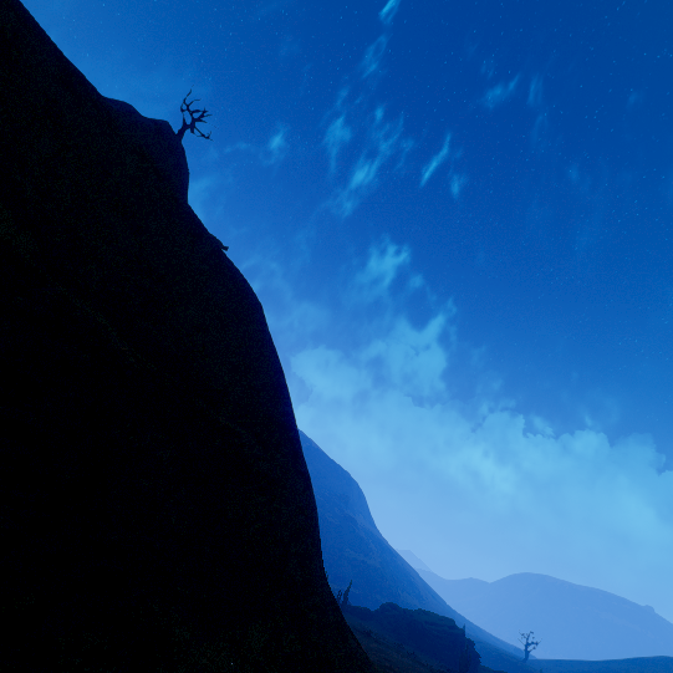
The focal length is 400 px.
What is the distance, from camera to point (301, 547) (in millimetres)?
11458

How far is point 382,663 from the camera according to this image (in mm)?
23104

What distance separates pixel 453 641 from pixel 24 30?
69.3m

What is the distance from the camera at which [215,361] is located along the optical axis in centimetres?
1370

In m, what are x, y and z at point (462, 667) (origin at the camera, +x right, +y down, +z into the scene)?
(12.83, 34.20, 40.87)

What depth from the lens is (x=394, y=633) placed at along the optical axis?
53.8m

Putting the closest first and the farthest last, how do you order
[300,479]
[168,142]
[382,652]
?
[300,479] → [168,142] → [382,652]

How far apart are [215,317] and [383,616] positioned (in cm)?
6128

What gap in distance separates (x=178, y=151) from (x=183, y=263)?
41.6ft

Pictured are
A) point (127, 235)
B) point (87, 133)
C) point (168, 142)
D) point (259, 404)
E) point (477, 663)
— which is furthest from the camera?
point (477, 663)

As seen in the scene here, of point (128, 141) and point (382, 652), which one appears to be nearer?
point (128, 141)

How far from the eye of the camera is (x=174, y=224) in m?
14.7

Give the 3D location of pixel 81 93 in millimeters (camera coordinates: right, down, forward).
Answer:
(-7081, -6695, 10966)

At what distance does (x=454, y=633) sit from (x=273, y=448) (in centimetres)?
5802

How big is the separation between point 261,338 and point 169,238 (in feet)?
16.8

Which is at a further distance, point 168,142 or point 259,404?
point 168,142

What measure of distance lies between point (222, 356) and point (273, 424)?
3.04 meters

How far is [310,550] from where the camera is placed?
11942 mm

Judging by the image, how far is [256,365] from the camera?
15479 millimetres

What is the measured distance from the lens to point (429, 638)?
52525 mm

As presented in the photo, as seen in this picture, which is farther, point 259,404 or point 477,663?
point 477,663

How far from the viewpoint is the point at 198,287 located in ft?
48.7

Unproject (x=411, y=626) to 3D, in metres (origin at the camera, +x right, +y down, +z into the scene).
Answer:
(9.93, 39.33, 53.62)
